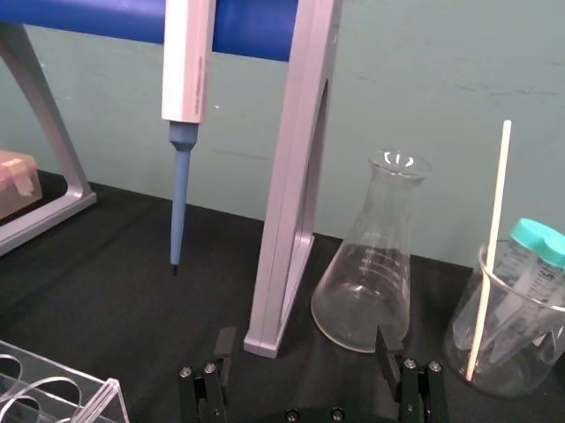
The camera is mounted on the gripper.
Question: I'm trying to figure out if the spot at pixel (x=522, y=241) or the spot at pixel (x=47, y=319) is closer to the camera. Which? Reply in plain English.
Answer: Looks like the spot at pixel (x=522, y=241).

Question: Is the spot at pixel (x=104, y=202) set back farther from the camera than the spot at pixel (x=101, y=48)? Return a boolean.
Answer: False

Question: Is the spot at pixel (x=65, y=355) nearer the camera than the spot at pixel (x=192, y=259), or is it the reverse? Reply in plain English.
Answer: I'd say the spot at pixel (x=65, y=355).

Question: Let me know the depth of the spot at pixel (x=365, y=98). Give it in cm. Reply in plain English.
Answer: Close to 58.5 cm.

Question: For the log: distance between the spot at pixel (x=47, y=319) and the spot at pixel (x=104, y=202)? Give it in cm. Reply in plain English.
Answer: Roughly 19.3 cm.

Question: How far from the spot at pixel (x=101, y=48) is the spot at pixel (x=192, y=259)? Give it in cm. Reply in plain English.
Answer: It's about 54.7 cm.

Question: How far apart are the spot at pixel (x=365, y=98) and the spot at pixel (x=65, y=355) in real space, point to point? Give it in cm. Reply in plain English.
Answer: It comes to 53.8 cm.

